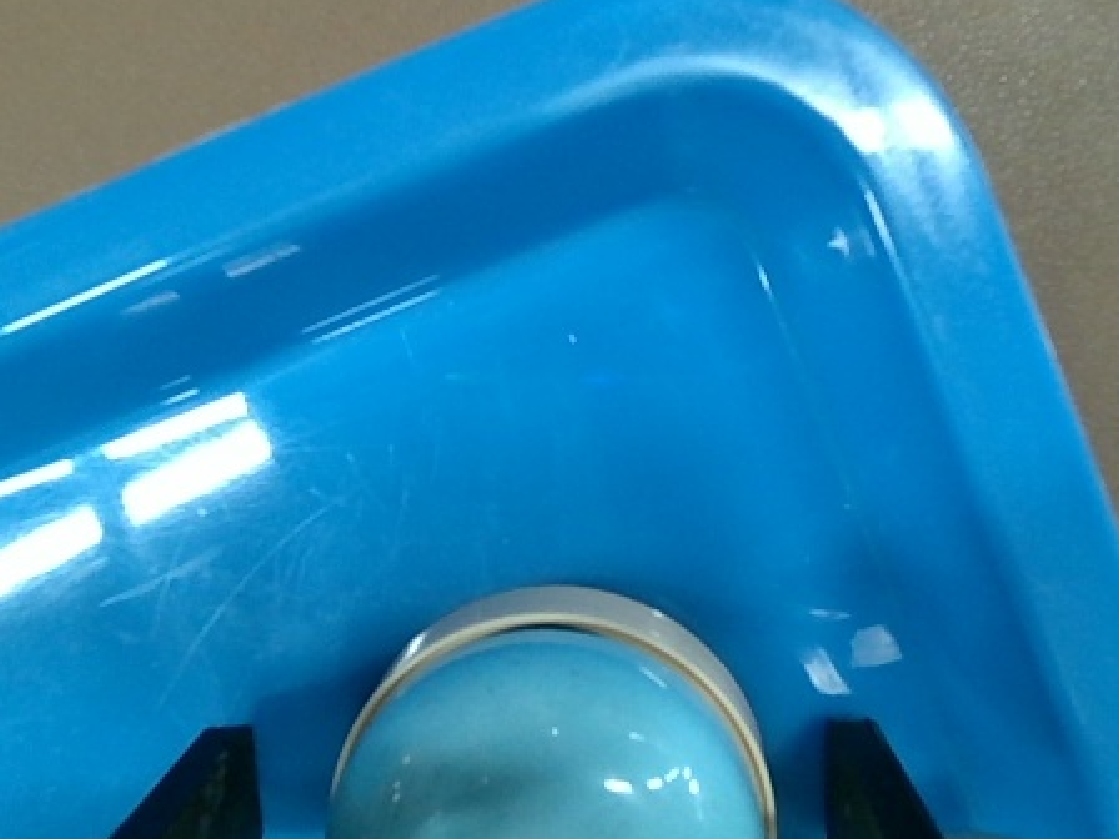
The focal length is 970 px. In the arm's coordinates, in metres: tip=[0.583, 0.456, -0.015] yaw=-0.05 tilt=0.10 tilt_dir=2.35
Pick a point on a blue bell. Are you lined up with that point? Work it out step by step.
Blue bell: at (545, 795)
Going straight down, the gripper lands at: (541, 740)
Gap right in the image: about 0.007 m
Gap up in the image: about 0.014 m (measured in the arm's xy plane; from this camera angle, the point appears below the landing spot)
Image right, in the arm's axes = (cos(yaw), sin(yaw)) = (cos(-0.05), sin(-0.05)) = (0.999, -0.050)
Image up, in the arm's axes = (-sin(yaw), cos(yaw)) = (0.050, 0.999)
Move = gap right * image right + gap up * image up = 0.007 * (0.999, -0.050) + 0.014 * (0.050, 0.999) = (0.008, 0.014) m
Goal = tip + move = (0.583, 0.456) + (0.008, 0.014) = (0.591, 0.470) m
Distance to move = sqrt(0.008^2 + 0.014^2) = 0.016 m
Lined up (within 0.02 m)? 0.016 < 0.02, so yes
